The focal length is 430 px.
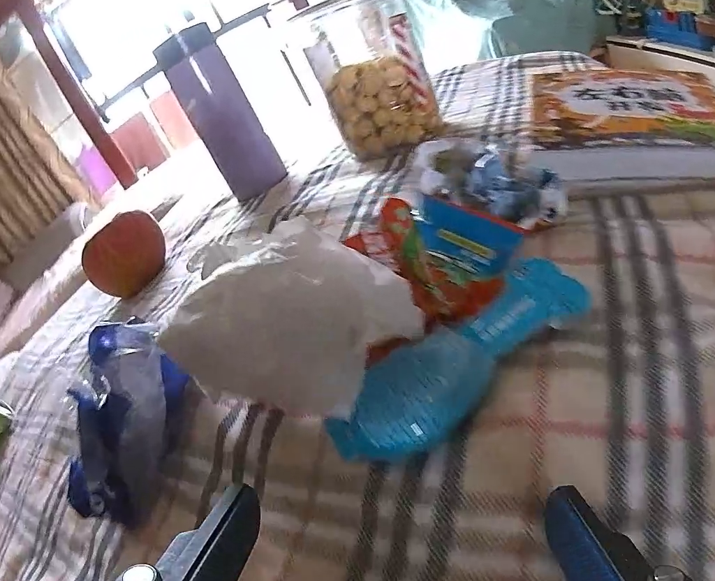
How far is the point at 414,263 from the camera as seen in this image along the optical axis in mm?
166

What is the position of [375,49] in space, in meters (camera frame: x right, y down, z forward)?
(0.009, -0.200, 0.314)

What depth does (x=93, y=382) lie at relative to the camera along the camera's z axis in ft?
0.539

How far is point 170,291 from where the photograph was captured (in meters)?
0.337

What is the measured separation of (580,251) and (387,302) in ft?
0.297

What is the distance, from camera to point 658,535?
81 mm

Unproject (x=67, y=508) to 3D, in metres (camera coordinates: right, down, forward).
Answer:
(-0.187, 0.122, 0.198)

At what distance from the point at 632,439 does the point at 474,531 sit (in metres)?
0.057

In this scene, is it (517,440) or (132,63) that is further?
(132,63)

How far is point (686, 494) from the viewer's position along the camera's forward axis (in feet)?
0.278

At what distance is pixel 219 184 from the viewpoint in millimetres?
538

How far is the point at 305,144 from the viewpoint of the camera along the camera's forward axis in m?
0.496

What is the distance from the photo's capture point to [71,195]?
6.381 ft

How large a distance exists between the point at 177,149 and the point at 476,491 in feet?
12.902

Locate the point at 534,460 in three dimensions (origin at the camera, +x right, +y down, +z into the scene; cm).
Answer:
(5.3, 5.0, 11.5)

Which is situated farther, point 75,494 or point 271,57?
point 271,57

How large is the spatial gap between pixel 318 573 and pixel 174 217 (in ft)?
1.649

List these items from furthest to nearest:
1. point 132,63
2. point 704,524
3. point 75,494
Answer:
point 132,63 > point 75,494 > point 704,524

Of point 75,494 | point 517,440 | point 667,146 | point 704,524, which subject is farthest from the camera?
point 667,146

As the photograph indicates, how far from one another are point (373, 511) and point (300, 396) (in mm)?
45

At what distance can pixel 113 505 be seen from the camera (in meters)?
0.153

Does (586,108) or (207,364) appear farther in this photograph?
(586,108)

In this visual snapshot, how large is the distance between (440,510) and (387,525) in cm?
1.8
